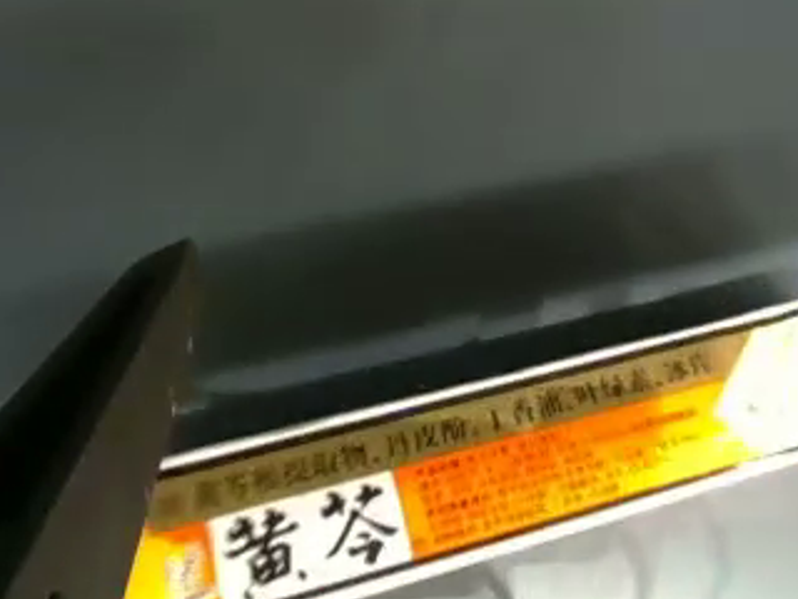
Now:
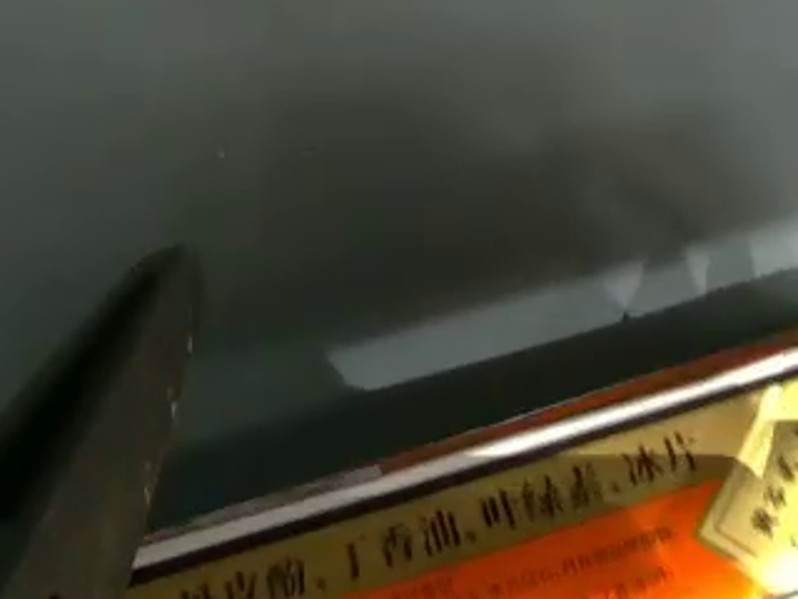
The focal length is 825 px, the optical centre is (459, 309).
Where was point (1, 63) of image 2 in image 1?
[215, 103]
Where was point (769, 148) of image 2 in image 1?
[755, 198]
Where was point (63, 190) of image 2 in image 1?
[260, 196]
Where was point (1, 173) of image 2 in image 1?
[215, 181]
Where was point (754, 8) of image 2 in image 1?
[745, 101]
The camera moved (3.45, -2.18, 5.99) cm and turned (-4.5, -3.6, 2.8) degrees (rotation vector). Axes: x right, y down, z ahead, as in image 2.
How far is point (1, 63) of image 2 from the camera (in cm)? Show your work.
Match in image 1: (215, 103)
Lens distortion: small
Without the rotation = (215, 103) rotated by (4.5, 3.6, -2.8) degrees = (254, 48)
Parallax in x = 254 − 1 = 253 px
Pixels from centre = 254 − 459 = -205 px
Depth = (focal length × move right − pixels from centre × move ahead) ÷ parallax = (825 × 3.45 − (-205) × 5.99) ÷ 253 = (2846.25 − (-1227.95)) ÷ 253 = 4074.2 ÷ 253 = 16.1 cm
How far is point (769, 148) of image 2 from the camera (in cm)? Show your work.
Match in image 1: (755, 198)
Lens distortion: small
Without the rotation = (755, 198) rotated by (4.5, 3.6, -2.8) degrees = (812, 111)
Parallax in x = 812 − 769 = 43 px
Pixels from centre = 812 − 459 = 353 px
Depth = (focal length × move right − pixels from centre × move ahead) ÷ parallax = (825 × 3.45 − 353 × 5.99) ÷ 43 = (2846.25 − 2114.47) ÷ 43 = 731.78 ÷ 43 = 17.0 cm
